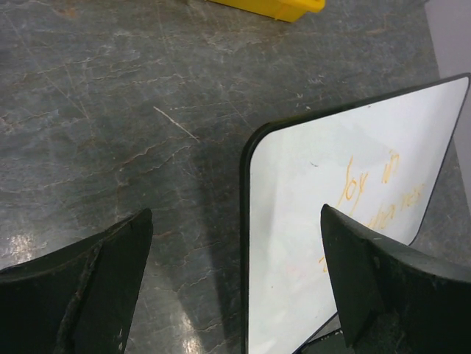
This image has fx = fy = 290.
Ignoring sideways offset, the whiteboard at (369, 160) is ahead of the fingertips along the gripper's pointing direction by 5 inches.
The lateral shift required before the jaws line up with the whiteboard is 5 inches to the right.
